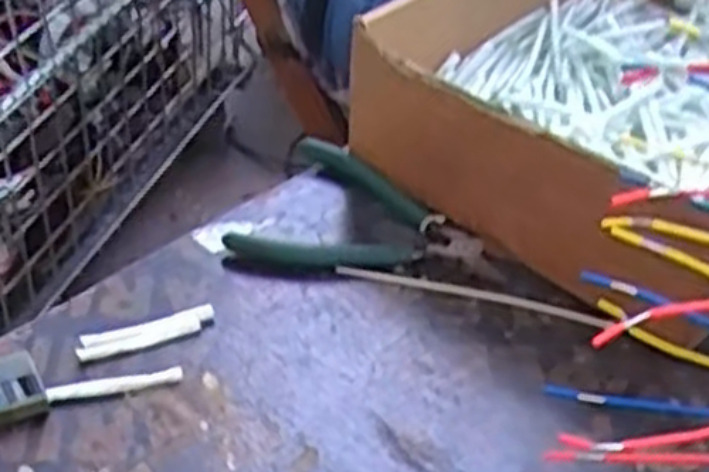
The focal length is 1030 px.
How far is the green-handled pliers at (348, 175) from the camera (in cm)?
58.1
